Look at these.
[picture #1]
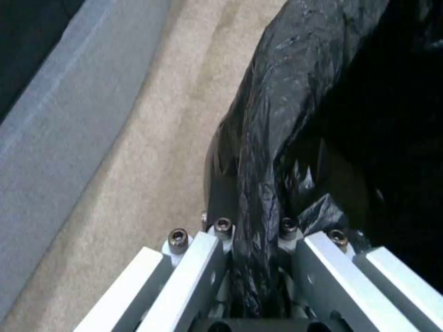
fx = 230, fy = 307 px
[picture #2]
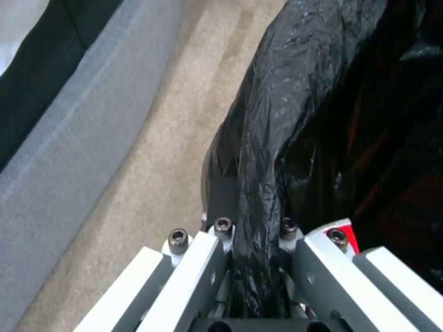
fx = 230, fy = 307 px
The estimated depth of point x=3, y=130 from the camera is 285 millimeters.
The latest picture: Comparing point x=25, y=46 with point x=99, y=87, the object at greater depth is point x=99, y=87.
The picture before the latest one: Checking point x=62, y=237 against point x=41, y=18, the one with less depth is point x=41, y=18.
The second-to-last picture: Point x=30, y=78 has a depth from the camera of 327 millimeters.
